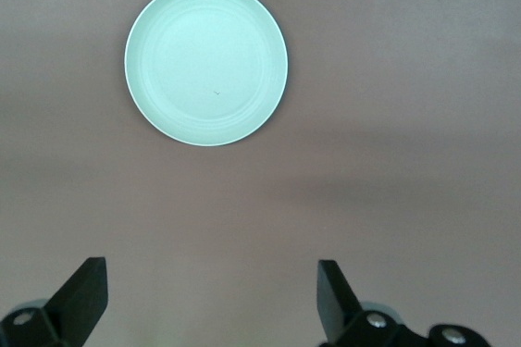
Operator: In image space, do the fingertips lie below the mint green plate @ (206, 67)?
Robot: Yes.
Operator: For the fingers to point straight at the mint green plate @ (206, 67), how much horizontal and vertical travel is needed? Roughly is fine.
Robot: Go 32 mm left and 119 mm up.
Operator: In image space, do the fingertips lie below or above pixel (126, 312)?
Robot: In the picture, the fingertips are above pixel (126, 312).
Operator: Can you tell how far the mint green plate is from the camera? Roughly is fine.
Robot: Its depth is about 516 mm.
